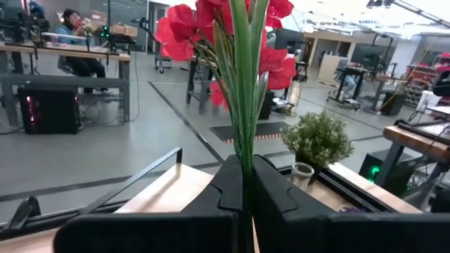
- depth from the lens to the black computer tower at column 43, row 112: 89.1 inches.
